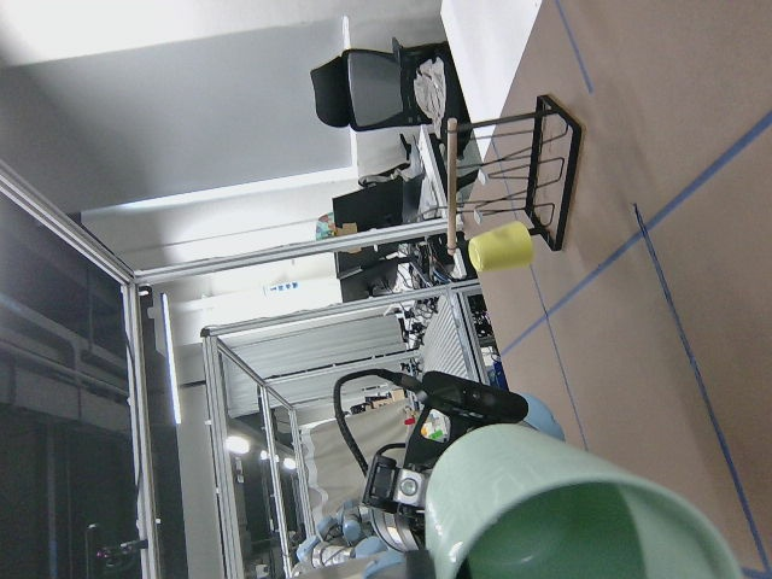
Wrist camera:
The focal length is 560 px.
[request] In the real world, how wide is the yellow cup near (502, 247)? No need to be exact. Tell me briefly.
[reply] To grasp the yellow cup near (502, 247), the gripper must open about 3 in.
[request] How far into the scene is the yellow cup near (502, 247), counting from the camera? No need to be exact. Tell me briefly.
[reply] Along the camera's viewing axis, the yellow cup near (502, 247) is 35 in out.
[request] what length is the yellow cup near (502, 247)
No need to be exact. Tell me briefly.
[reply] The longest measurement of the yellow cup near (502, 247) is around 4 in.
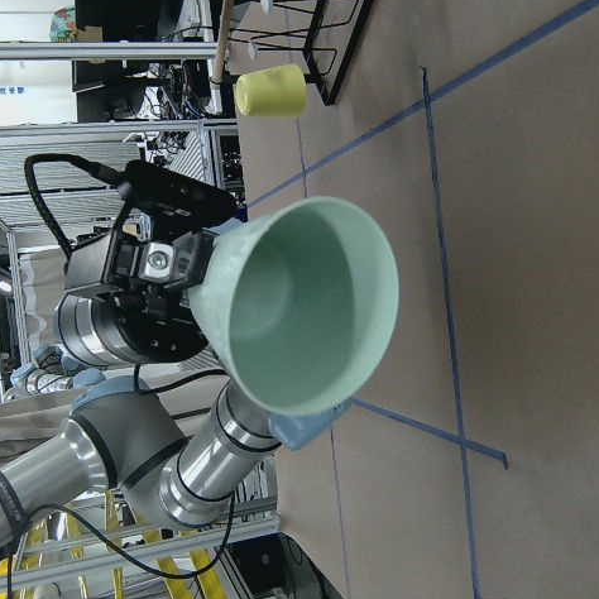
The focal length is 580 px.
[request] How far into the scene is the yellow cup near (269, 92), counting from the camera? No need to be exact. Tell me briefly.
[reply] Along the camera's viewing axis, the yellow cup near (269, 92) is 32 in out.
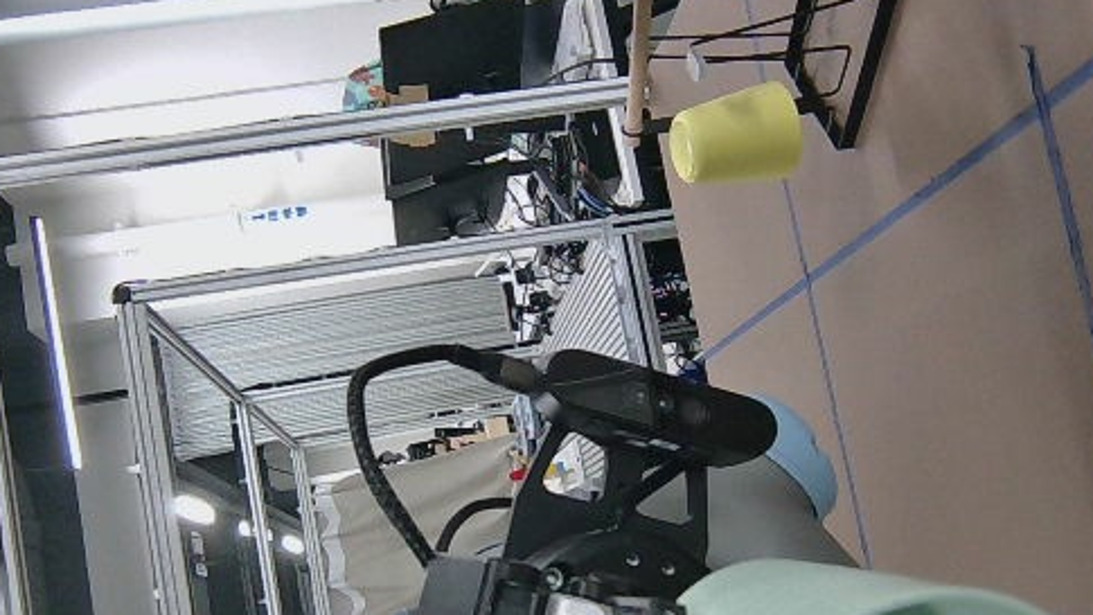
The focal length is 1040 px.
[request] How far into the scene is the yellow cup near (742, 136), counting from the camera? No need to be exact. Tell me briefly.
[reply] Along the camera's viewing axis, the yellow cup near (742, 136) is 31 in out.
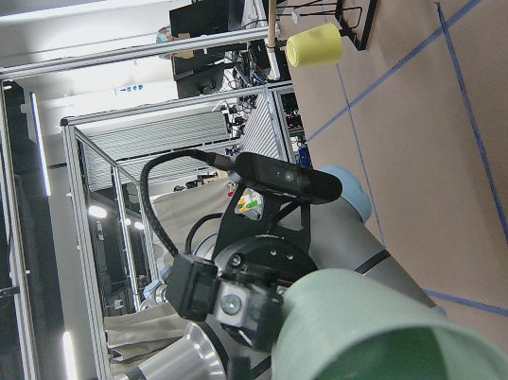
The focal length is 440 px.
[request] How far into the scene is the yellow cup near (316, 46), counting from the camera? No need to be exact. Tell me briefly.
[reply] Along the camera's viewing axis, the yellow cup near (316, 46) is 31 in out.
